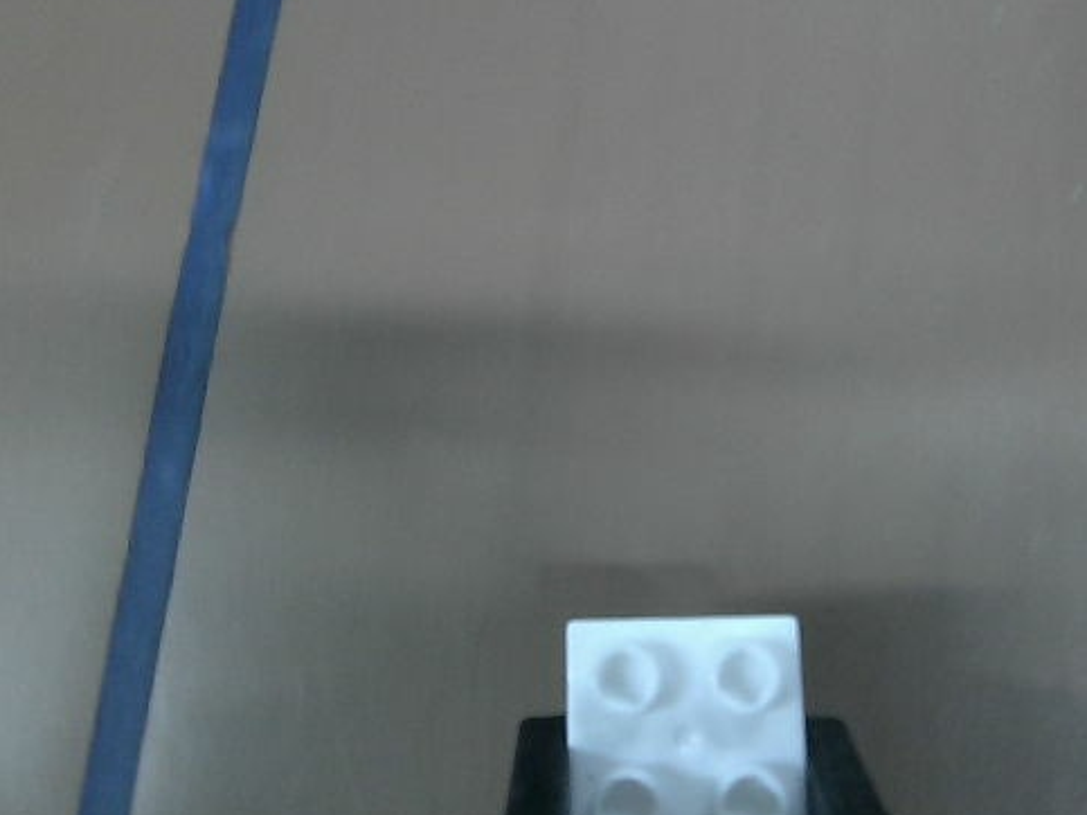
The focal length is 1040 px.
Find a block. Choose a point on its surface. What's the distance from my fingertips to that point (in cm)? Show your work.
Where the fingertips would meet: pixel (692, 775), depth ≈ 16.0 cm
Block: pixel (683, 705), depth ≈ 14.8 cm
Forward = object depth − fingertip depth = 14.8 − 16.0 = -1.2 cm
Right of the fingertips ≈ -0.2 cm
Down from the fingertips ≈ -1.4 cm
Total distance = √(forward² + right² + down²) = √((-1.2)² + (-0.2)² + (-1.4)²) = 1.9 cm
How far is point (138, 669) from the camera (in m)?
0.187
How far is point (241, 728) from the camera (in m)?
0.184
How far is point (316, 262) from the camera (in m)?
0.200
